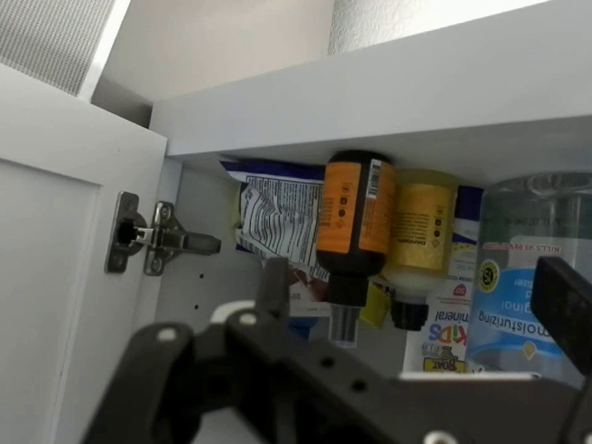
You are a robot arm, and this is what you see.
Range to the spot at (226, 159)? Round it. Spell it out.
=> Thirty-seven centimetres.
Range to the spot at (22, 34)? Round it. Spell it out.
=> Thirty-six centimetres.
Range to the spot at (541, 250)? Round it. Spell it out.
=> Twenty-eight centimetres.
